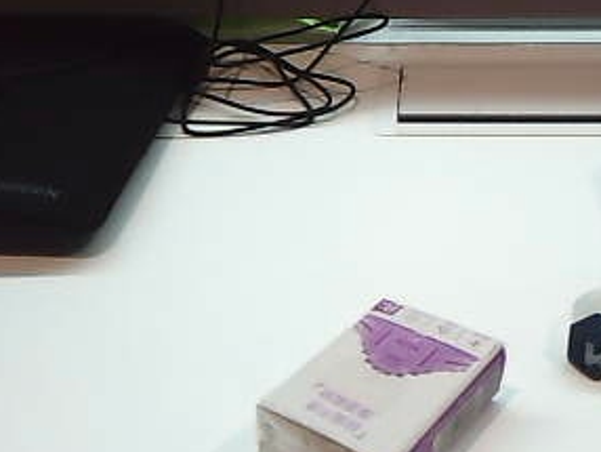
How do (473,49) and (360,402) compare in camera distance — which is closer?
(360,402)

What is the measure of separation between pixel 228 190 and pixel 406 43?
0.800ft

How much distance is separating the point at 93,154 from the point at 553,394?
0.888 ft

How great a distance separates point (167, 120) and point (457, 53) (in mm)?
219

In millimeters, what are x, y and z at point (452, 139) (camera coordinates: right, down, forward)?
(89, -50, 548)

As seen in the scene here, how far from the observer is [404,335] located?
13.62 inches

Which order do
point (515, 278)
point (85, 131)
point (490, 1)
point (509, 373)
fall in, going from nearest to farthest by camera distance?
point (509, 373), point (515, 278), point (85, 131), point (490, 1)

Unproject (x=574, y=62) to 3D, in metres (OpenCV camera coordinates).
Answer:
(0.190, -0.114, 0.644)

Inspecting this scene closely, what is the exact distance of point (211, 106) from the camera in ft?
1.994

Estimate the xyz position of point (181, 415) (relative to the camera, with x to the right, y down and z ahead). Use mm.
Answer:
(-43, 70, 362)

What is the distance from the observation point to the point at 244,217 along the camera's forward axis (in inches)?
19.18

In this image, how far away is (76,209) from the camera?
0.461 meters

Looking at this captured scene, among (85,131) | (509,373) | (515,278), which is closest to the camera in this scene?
(509,373)

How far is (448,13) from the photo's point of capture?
0.662 m

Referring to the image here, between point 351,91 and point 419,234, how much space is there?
18.3 centimetres

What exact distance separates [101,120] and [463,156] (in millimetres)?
201

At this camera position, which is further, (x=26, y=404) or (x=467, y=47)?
(x=467, y=47)

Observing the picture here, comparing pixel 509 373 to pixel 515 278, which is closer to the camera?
pixel 509 373

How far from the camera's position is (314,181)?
51.4 cm

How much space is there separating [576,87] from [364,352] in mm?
338

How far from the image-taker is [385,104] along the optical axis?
600 mm

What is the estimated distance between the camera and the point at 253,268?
1.461 ft

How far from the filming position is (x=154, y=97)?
57.4 centimetres
